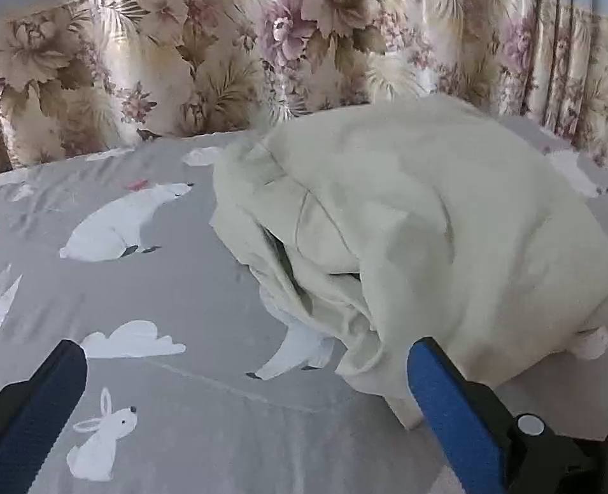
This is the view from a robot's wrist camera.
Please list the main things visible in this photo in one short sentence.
The photo shows a crumpled pale cloth, a patterned grey bedsheet, a floral curtain and two blue-and-black gripper fingers.
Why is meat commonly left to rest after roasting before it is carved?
Resting allows the juices to settle within the meat, so that less is lost when it is carved.
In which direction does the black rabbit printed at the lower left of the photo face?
The printed rabbit is white rather than black, and it faces right.
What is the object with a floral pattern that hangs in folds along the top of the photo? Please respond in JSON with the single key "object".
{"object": "curtain"}
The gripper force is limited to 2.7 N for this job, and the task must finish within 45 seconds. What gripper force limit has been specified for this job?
2.7 N
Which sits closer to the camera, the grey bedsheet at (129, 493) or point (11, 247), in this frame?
the grey bedsheet at (129, 493)
